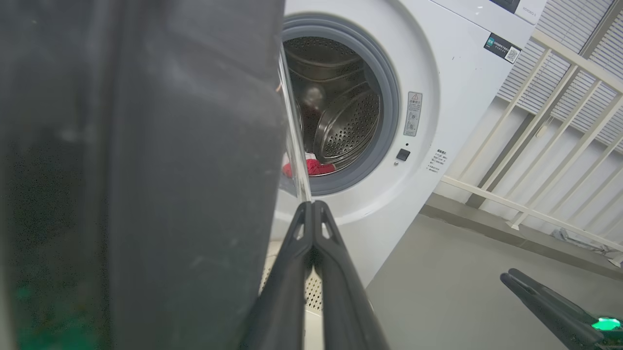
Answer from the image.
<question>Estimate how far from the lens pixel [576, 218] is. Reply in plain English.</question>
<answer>The depth of pixel [576, 218] is 60.7 in.</answer>
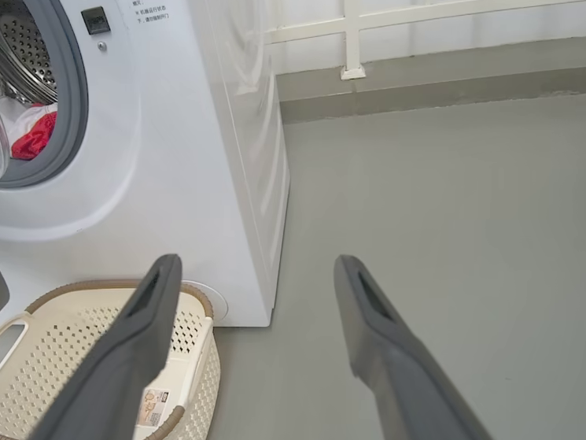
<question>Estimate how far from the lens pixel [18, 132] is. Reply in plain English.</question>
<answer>The depth of pixel [18, 132] is 19.4 in.</answer>
